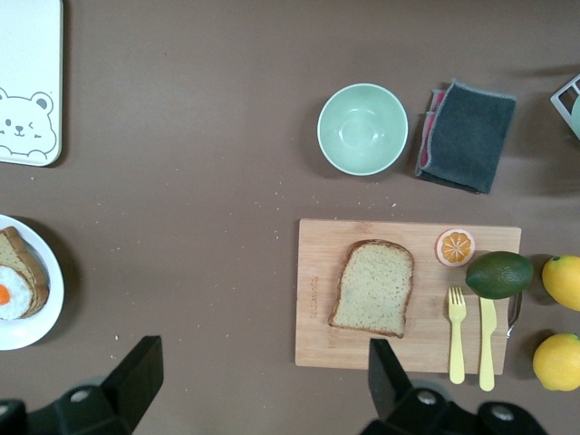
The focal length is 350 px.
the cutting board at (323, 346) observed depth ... 556 millimetres
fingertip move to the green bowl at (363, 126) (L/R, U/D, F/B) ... 117 millimetres right, then 152 millimetres up, then 358 millimetres forward
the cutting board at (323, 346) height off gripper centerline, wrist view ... 188 millimetres down
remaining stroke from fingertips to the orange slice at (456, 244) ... 351 millimetres
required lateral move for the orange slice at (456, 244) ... Right
